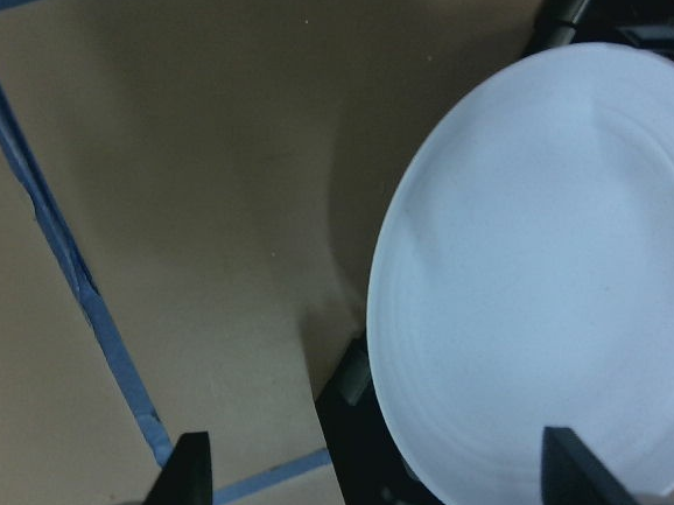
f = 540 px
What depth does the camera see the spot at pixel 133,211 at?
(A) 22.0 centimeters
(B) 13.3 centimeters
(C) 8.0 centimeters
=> (A)
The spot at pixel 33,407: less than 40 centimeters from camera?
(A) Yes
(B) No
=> (A)
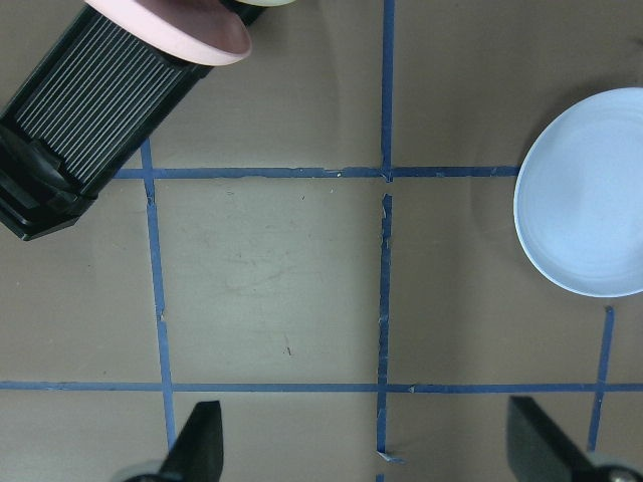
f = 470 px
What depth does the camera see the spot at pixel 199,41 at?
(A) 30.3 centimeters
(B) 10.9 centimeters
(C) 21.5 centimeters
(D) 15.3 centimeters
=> (A)
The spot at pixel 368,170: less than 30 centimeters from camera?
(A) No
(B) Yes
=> (A)
